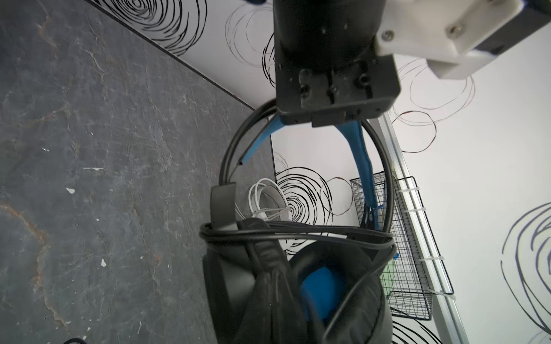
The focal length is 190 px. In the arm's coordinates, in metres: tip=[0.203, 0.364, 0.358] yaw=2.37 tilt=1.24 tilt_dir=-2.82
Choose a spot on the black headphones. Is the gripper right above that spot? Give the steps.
Black headphones: at (261, 307)
Where the gripper would land: (72, 289)
Gap right in the picture ≈ -0.021 m (measured parallel to the ground, though from here the point appears right of the landing spot)
Gap up in the picture ≈ -0.009 m
Picture right, in the arm's axes = (cos(yaw), sin(yaw)) = (cos(2.37), sin(2.37)) = (-0.717, 0.697)
Picture up, in the arm's axes = (-sin(yaw), cos(yaw)) = (-0.697, -0.717)
Move = gap right × picture right + gap up × picture up = -0.021 × (-0.717, 0.697) + (-0.009) × (-0.697, -0.717) = (0.021, -0.008) m
Goal = tip + move = (0.203, 0.364) + (0.021, -0.008) = (0.224, 0.356) m
Length of the move = √(0.021² + (-0.008)²) = 0.022 m
Lined up (within 0.02 m)? 0.022 ≥ 0.02, so no
